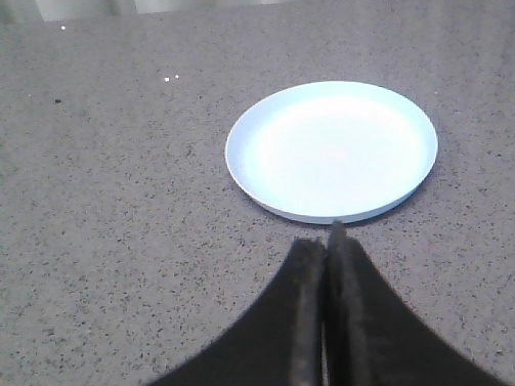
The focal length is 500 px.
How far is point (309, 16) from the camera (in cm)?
67.2
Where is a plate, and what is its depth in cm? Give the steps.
Position in the image: (326, 152)
Edge pixels: (225, 152), (436, 152)
Size in pixels = 436 - 225 = 211 px
True size ≈ 18.1 cm
Depth = focal length · true size / size in pixels = 500 · 18.1 / 211 = 42.9 cm
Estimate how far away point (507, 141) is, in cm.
45.6
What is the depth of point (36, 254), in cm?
38.5
